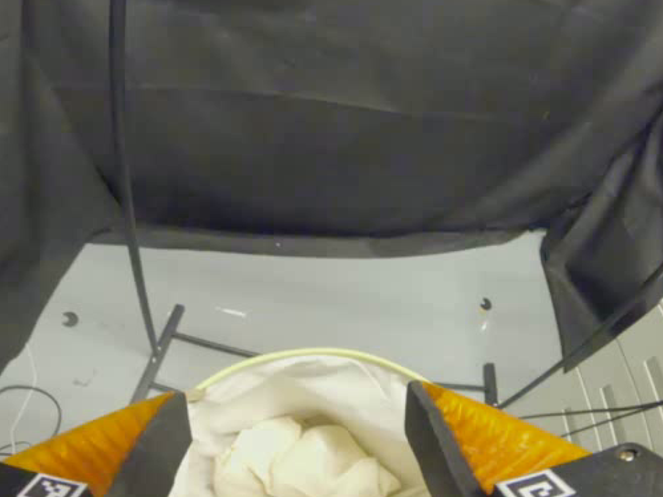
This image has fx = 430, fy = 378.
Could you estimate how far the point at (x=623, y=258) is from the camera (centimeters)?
Somewhere near 114.8 centimeters.

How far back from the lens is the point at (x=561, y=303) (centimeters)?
127.1 centimeters or so.

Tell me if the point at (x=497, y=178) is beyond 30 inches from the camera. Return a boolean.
True

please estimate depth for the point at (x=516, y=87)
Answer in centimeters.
Looks like 91.7 centimeters.

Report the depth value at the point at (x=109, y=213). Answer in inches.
Around 45.3 inches.

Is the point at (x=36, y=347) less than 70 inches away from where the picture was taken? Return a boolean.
True

